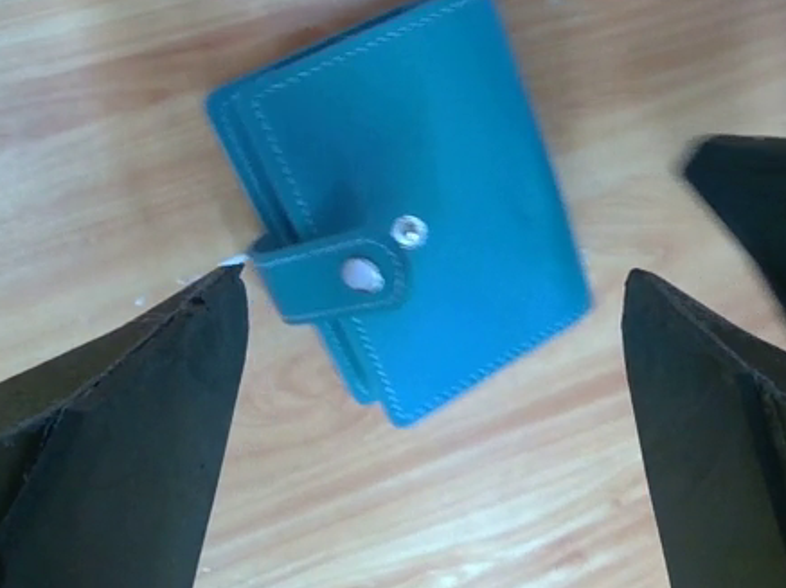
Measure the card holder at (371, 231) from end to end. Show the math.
Actual size: about 8.4 cm
Edge pixels: (261, 278), (546, 154)
Size in pixels = sqrt((546 - 261)^2 + (278 - 154)^2) = 311 px
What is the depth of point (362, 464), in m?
0.244
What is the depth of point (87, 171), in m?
0.193
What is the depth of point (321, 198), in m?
0.191
